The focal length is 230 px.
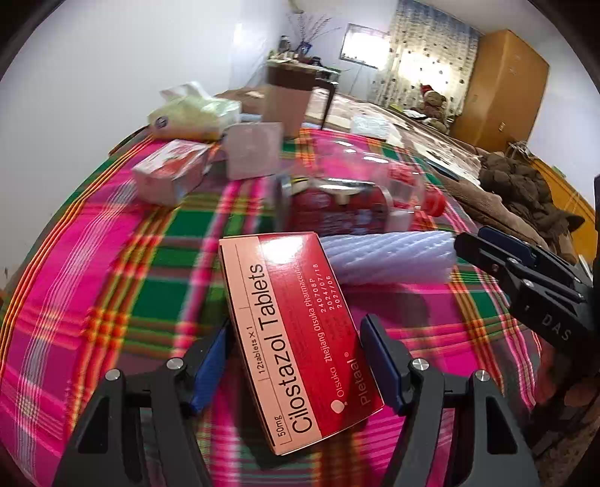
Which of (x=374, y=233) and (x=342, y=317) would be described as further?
(x=374, y=233)

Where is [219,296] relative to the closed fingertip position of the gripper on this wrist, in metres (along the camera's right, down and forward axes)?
(-0.048, -0.011, 0.008)

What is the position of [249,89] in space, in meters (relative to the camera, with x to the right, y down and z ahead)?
(-0.192, -0.700, 0.753)

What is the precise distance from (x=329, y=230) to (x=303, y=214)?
0.02m

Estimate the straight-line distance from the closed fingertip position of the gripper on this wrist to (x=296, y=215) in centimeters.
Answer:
6.6

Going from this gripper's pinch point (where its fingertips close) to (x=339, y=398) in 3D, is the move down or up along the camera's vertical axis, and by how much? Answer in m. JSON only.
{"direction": "down", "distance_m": 0.028}

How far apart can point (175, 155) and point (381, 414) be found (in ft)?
0.86

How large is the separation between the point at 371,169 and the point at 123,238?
0.22m

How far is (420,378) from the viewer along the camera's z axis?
0.07 meters

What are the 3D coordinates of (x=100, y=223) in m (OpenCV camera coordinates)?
(-0.181, -0.033, 0.155)

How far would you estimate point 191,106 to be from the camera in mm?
264

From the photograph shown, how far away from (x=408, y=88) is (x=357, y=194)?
2743 mm

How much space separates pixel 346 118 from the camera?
81.3cm

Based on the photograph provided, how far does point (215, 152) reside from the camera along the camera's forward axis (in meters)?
0.27

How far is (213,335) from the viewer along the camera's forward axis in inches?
3.74

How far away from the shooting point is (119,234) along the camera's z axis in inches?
5.98

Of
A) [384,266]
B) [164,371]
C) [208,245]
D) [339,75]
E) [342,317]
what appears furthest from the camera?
[339,75]

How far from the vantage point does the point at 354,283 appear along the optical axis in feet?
0.51

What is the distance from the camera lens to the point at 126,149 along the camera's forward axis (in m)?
0.26

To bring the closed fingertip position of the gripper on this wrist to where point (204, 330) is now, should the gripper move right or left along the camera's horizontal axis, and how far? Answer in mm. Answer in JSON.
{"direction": "left", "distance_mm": 53}

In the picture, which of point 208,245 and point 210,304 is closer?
point 210,304

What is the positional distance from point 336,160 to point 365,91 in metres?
2.69

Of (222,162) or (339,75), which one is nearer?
(222,162)

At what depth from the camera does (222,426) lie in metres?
0.09

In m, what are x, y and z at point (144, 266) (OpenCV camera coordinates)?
(-0.108, 0.005, 0.140)

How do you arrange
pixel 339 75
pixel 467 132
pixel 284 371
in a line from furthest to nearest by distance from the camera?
pixel 339 75 → pixel 467 132 → pixel 284 371

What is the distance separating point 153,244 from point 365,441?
19.2 cm
